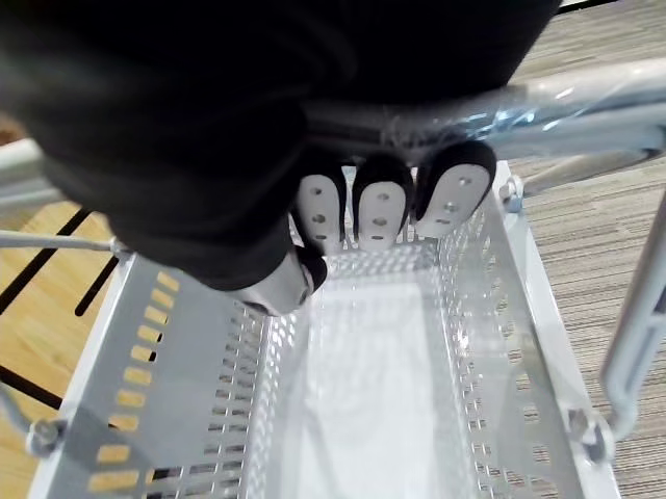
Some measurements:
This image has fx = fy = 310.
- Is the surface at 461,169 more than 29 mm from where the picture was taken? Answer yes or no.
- yes
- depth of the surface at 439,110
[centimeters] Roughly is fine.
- approx. 7 cm
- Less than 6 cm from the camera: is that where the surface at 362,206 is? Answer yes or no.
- no
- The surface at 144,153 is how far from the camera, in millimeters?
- approx. 49 mm
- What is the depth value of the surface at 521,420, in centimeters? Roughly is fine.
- approx. 15 cm
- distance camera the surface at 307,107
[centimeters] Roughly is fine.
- approx. 7 cm
